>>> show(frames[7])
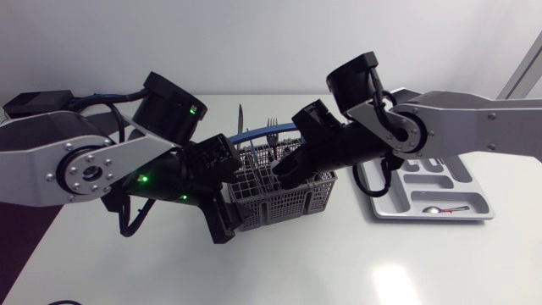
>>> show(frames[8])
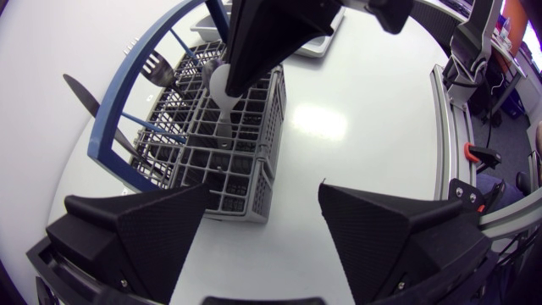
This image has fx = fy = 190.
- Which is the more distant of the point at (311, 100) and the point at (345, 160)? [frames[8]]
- The point at (311, 100)
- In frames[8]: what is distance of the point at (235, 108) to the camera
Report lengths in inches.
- Roughly 7.4 in
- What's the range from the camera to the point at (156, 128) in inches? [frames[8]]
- Roughly 7.2 in
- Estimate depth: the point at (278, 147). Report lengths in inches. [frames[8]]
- Roughly 10.6 in
